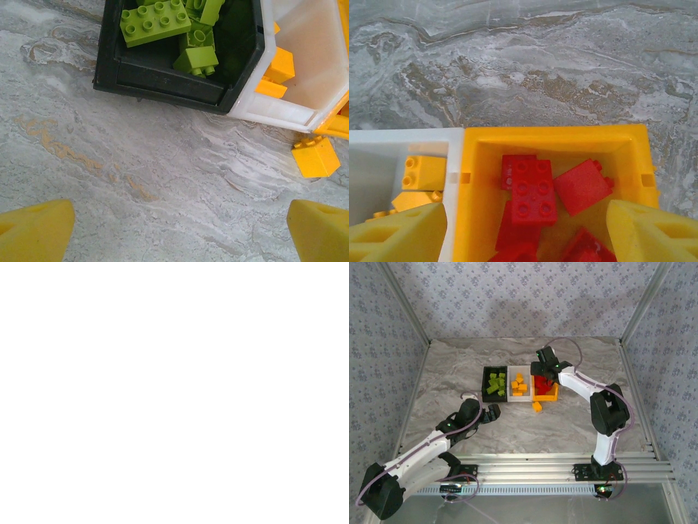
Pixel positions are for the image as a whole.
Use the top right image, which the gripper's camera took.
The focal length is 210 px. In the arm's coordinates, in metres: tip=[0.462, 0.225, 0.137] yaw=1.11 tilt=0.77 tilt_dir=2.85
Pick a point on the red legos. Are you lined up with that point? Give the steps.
Red legos: at (533, 191)
Going straight down, the gripper lands at: (540, 207)
Gap right in the image ≈ -0.005 m
Gap up in the image ≈ 0.012 m
Image right, in the arm's axes = (cos(yaw), sin(yaw)) = (cos(1.11), sin(1.11)) = (0.445, 0.896)
Image up, in the arm's axes = (-sin(yaw), cos(yaw)) = (-0.896, 0.445)
Move = gap right · image right + gap up · image up = -0.005 · (0.445, 0.896) + 0.012 · (-0.896, 0.445) = (-0.013, 0.001) m
New position = tip + move = (0.462, 0.225) + (-0.013, 0.001) = (0.449, 0.226) m
Length of the move = √((-0.013)² + 0.001²) = 0.013 m
Lined up (within 0.02 m)? 0.013 < 0.02, so yes
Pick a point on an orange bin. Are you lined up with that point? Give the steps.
Orange bin: at (556, 134)
Going straight down, the gripper lands at: (540, 207)
Gap right in the image ≈ 0.015 m
Gap up in the image ≈ 0.046 m
Image right, in the arm's axes = (cos(yaw), sin(yaw)) = (cos(1.11), sin(1.11)) = (0.445, 0.896)
Image up, in the arm's axes = (-sin(yaw), cos(yaw)) = (-0.896, 0.445)
Move = gap right · image right + gap up · image up = 0.015 · (0.445, 0.896) + 0.046 · (-0.896, 0.445) = (-0.035, 0.034) m
New position = tip + move = (0.462, 0.225) + (-0.035, 0.034) = (0.427, 0.259) m
Length of the move = √((-0.035)² + 0.034²) = 0.049 m
Lined up (within 0.02 m)? 0.049 ≥ 0.02, so no
